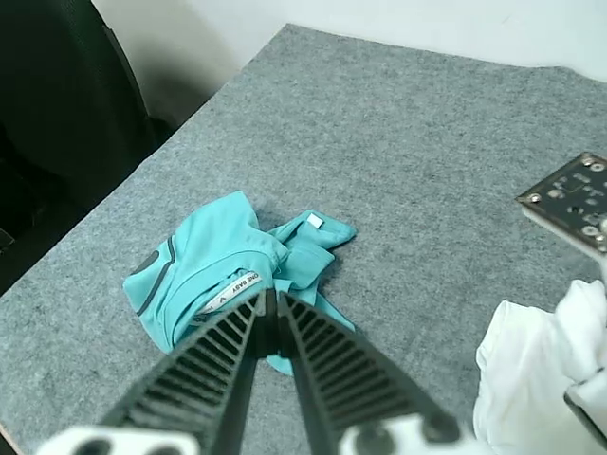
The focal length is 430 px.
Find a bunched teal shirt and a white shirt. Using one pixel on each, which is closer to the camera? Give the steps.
Bunched teal shirt: at (219, 270), depth ≈ 34.5 cm
White shirt: at (541, 364), depth ≈ 28.2 cm
Depths: 28.2 < 34.5
Answer: white shirt
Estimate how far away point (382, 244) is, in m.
0.385
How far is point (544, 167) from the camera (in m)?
0.402
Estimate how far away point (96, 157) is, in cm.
75.3
